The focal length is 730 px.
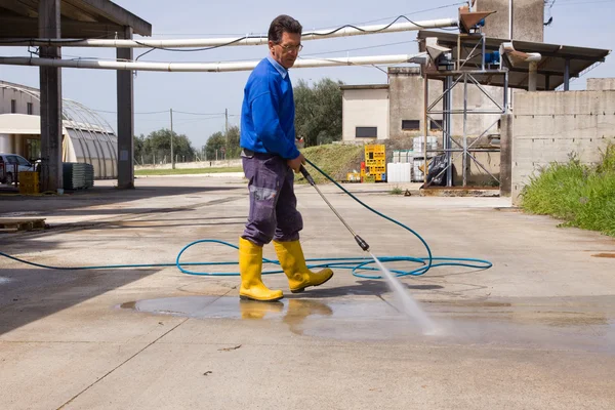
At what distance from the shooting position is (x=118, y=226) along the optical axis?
1216 cm

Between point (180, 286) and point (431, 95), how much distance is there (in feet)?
156

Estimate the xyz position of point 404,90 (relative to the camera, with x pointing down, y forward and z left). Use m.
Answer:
(-8.24, 52.38, -6.99)

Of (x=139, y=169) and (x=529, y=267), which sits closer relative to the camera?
(x=529, y=267)

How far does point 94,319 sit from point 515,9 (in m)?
45.2

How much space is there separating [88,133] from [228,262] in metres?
40.3

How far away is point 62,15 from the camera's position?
2945 cm

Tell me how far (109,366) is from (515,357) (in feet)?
6.60

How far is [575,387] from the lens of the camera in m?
3.14

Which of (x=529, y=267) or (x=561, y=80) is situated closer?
(x=529, y=267)

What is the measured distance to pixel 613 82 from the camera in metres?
49.4

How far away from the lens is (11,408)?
2.93 metres

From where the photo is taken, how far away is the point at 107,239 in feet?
32.3

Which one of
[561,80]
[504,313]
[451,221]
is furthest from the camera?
[561,80]

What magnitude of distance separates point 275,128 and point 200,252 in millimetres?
3603

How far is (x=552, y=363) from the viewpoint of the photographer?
11.6ft

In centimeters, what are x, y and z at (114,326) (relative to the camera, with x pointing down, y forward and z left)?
(73, 439, 117)

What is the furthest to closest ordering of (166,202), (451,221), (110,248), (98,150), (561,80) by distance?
(98,150)
(561,80)
(166,202)
(451,221)
(110,248)

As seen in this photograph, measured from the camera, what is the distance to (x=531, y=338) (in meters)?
4.05

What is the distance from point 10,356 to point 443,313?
265 centimetres

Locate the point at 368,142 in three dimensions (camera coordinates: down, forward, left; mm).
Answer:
(-4265, 49938, -4195)

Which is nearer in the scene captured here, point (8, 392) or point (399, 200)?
point (8, 392)

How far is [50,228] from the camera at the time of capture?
1190cm
